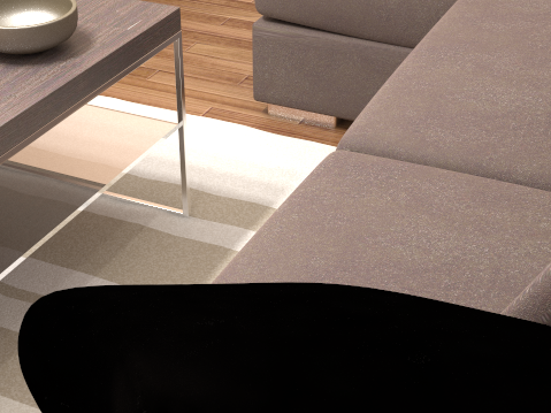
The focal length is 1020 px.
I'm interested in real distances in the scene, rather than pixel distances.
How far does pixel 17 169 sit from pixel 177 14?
49cm

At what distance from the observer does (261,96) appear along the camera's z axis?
9.85ft

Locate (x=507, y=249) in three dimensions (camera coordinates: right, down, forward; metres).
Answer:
(0.33, 0.06, 1.44)

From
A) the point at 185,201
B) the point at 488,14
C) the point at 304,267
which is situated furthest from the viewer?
the point at 185,201

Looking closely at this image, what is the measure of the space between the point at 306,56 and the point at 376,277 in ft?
5.18

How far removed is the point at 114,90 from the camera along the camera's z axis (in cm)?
321

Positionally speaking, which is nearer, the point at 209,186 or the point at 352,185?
the point at 352,185

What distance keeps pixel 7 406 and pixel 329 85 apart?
1.34 m

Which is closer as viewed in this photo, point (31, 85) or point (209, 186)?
point (31, 85)

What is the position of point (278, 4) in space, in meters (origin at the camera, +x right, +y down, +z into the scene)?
(0.01, -0.56, 2.82)

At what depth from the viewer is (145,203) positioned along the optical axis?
2.60 metres

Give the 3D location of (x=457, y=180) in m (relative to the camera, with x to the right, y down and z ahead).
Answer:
(0.29, -0.04, 1.63)

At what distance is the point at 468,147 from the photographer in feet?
5.64

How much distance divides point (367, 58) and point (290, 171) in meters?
0.38

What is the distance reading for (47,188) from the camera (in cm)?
217

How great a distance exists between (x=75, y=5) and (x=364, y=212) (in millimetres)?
858

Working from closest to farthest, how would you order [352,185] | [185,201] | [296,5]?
[352,185]
[185,201]
[296,5]

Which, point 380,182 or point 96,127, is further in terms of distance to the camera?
point 96,127

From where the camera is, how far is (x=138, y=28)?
2172 millimetres

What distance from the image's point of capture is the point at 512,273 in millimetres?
1384

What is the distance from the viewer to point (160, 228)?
2.51 metres

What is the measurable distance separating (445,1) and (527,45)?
0.61m

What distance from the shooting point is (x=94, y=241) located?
2472 millimetres
